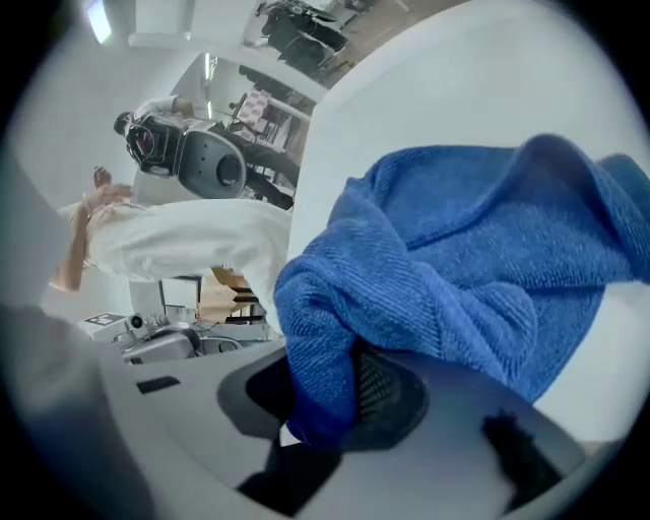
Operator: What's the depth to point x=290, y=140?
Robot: approximately 1.96 m
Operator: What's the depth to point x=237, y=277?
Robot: approximately 2.06 m
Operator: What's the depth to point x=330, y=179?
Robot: approximately 0.17 m
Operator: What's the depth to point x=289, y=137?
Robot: approximately 2.02 m
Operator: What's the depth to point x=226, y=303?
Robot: approximately 1.34 m
